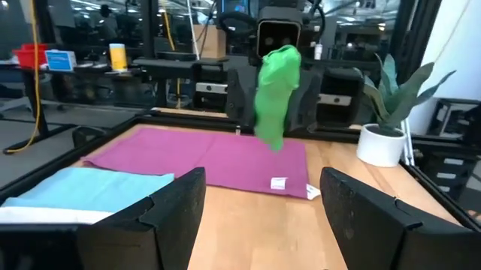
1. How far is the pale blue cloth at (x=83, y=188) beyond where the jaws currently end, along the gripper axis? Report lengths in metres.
0.26 metres
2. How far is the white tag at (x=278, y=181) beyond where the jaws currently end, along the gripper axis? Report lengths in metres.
0.30 metres
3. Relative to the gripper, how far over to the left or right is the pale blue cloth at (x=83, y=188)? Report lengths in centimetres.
left: 29 centimetres
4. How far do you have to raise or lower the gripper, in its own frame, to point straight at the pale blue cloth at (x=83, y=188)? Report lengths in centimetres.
down: 17 centimetres
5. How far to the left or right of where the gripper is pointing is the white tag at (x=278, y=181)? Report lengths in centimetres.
right: 5 centimetres
